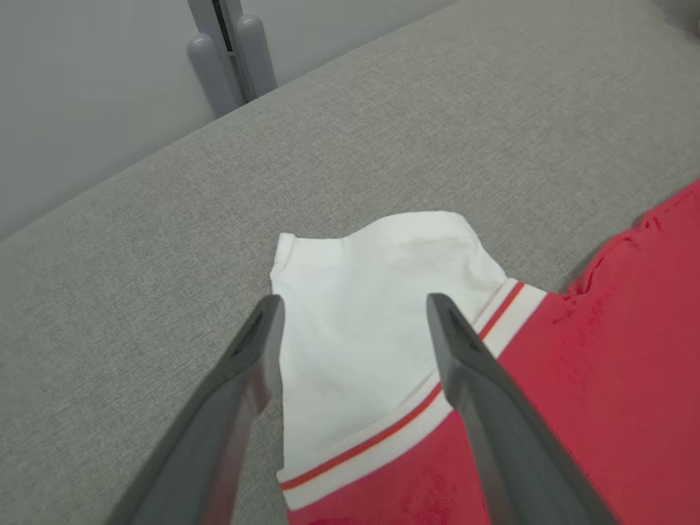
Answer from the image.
- Tell me how far it is between the spot at pixel [670, 92] and the spot at pixel [68, 438]. In cm, please.
= 45.0
- How far is the spot at pixel [528, 125] located from the spot at pixel [173, 351]? In cm, please.
= 26.5
- What's nearer the camera in this picture, the spot at pixel [173, 351] or the spot at pixel [528, 125]?
= spot at pixel [173, 351]
- What's the extra depth of the spot at pixel [142, 133] beyond the spot at pixel [68, 438]? In cm, please.
= 36.6
- Find the distance between the spot at pixel [142, 133] and the spot at pixel [181, 102]. In cm, please.
= 7.4
